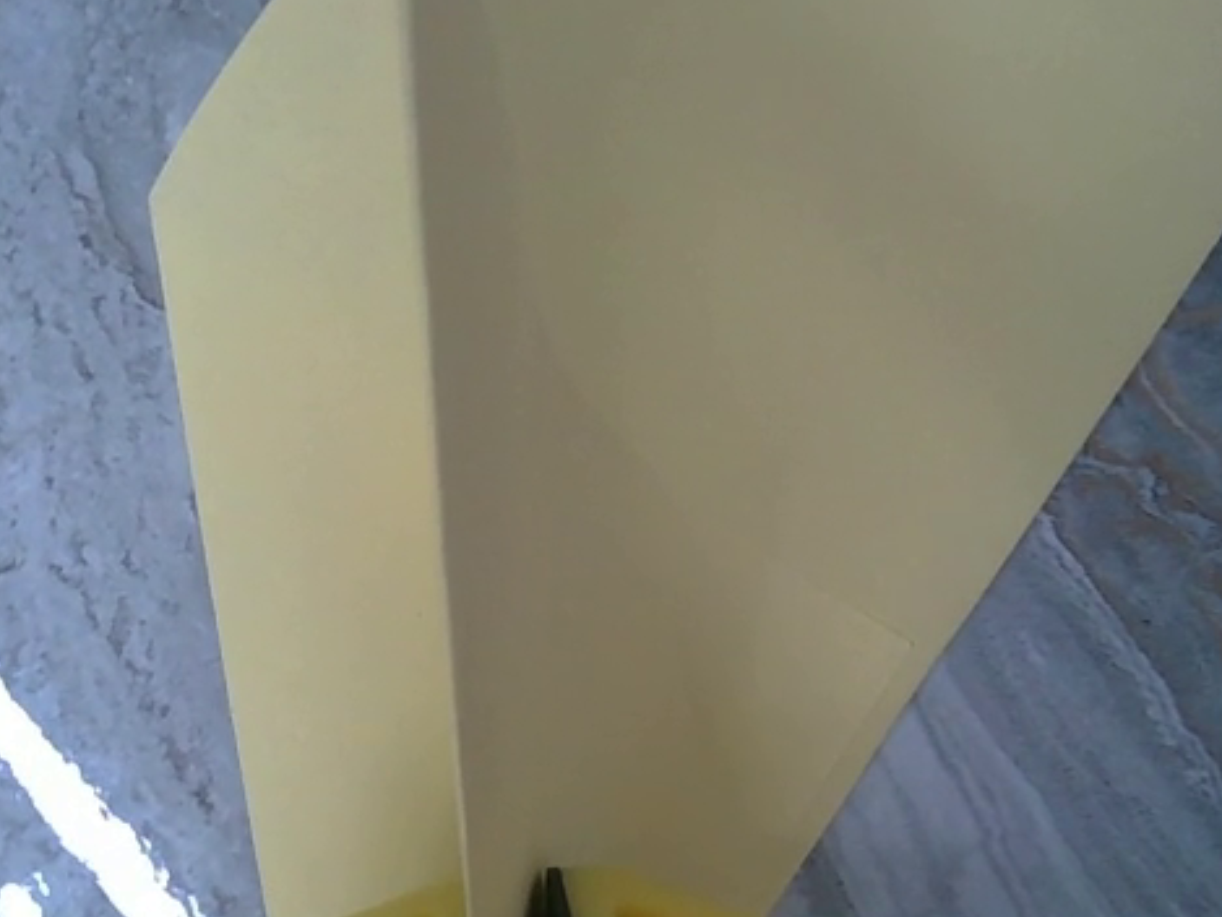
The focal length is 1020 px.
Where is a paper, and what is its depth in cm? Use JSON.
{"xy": [751, 243], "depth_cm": 10.0}
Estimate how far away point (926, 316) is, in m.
0.098
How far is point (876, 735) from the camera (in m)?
0.098
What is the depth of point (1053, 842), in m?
0.097
